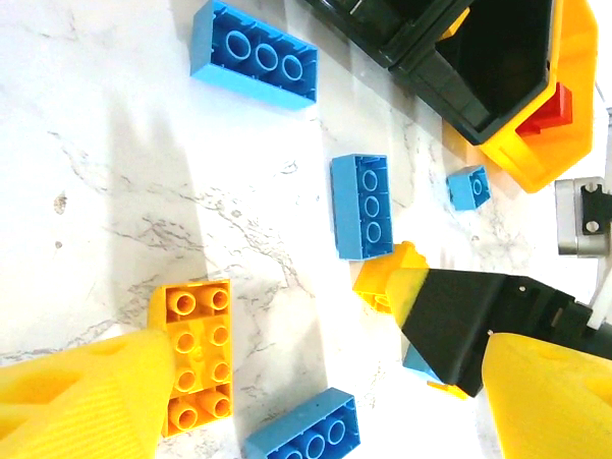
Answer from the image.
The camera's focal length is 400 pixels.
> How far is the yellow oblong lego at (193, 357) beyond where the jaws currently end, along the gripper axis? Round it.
0.05m
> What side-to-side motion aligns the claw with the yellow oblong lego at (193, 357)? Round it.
0.06m left
